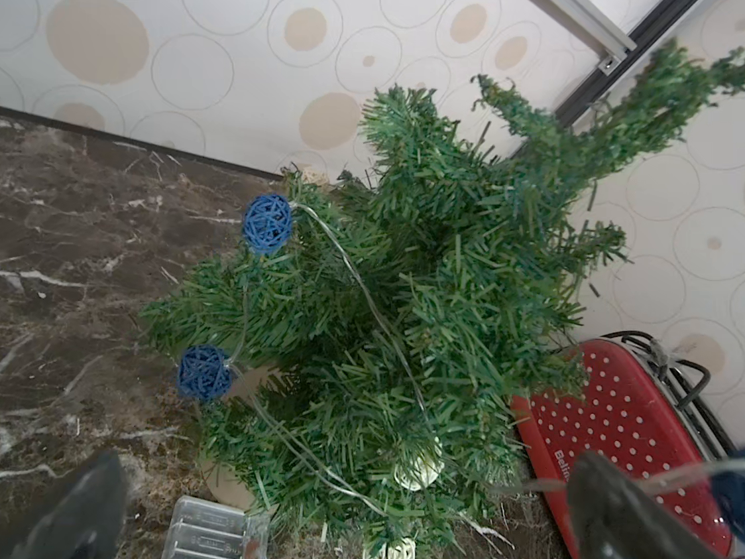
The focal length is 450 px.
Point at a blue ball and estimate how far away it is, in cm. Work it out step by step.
Pixel: (269, 220)
Edge pixels: (267, 194), (267, 254)
Size in the image = 254 - 194 = 60 px
Actual size ≈ 2.8 cm
Depth = focal length × actual size / size in the image = 450 × 2.8 / 60 = 21.0 cm
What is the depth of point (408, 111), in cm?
23.7
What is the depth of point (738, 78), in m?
0.192
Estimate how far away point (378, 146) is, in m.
0.239
